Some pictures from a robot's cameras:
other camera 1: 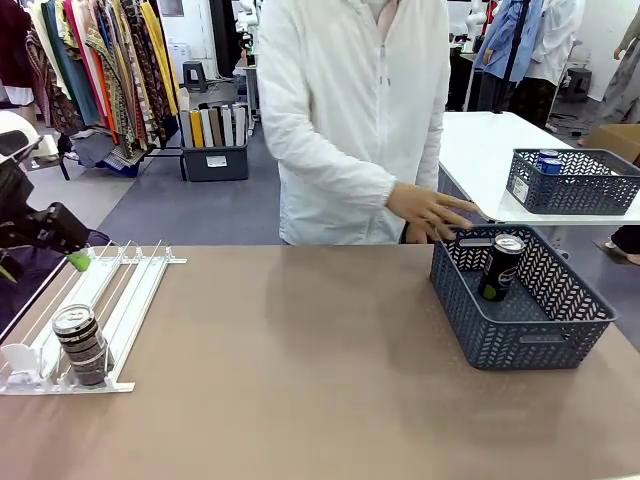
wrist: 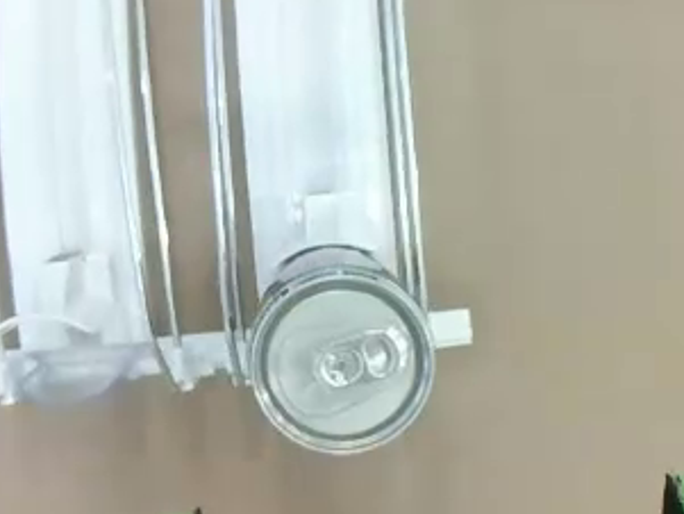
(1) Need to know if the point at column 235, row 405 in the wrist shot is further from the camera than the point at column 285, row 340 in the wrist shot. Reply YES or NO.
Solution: YES
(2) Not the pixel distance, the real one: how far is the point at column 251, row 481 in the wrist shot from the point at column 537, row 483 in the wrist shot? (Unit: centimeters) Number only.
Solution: 14.5
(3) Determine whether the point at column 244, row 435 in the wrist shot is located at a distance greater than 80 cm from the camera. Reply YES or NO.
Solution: NO
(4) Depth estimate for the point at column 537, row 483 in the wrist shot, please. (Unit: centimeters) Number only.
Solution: 39.9
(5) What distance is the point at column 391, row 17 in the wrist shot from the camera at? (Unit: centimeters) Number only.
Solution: 37.2
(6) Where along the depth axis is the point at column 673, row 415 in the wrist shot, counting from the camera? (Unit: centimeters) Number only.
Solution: 39.9
